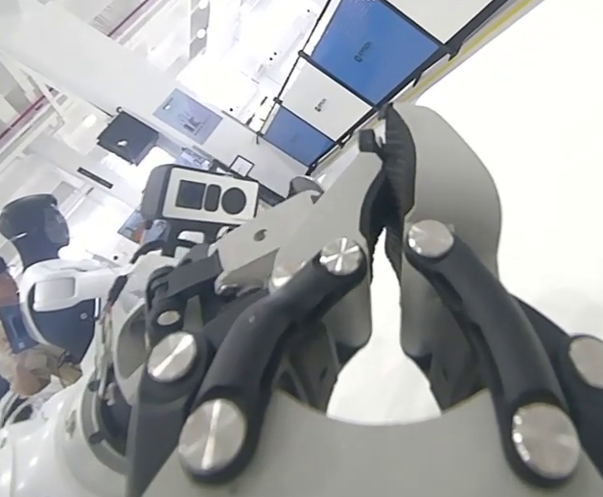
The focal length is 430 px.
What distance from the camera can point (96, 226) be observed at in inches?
204.89

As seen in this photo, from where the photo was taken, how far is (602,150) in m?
0.240

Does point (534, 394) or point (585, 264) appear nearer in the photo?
point (534, 394)

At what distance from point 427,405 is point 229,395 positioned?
0.887 ft

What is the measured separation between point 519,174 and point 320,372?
296 millimetres

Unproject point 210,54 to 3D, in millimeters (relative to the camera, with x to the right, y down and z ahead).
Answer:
(-1147, -2432, 5371)

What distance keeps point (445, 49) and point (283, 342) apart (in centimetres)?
300.9

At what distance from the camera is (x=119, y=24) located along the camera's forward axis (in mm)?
4655

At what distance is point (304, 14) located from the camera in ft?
16.689

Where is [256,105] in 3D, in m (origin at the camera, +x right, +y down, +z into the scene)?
(-0.566, -1.791, 5.405)

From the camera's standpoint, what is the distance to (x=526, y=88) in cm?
37.5

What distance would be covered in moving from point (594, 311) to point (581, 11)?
32.4cm

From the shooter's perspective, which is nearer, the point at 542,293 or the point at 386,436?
the point at 386,436

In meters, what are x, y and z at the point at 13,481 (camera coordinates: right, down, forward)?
(-0.140, 0.112, 0.311)

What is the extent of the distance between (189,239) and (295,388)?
0.226 metres

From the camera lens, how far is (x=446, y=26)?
92.66 inches

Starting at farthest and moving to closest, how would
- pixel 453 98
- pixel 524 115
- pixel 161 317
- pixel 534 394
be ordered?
pixel 453 98
pixel 524 115
pixel 161 317
pixel 534 394

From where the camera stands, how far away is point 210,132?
419.1 centimetres

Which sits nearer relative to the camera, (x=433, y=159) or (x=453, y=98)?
(x=433, y=159)

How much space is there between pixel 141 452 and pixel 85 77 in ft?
14.034

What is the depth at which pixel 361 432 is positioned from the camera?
0.230 feet

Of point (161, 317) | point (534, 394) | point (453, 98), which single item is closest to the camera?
point (534, 394)

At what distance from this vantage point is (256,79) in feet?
17.672
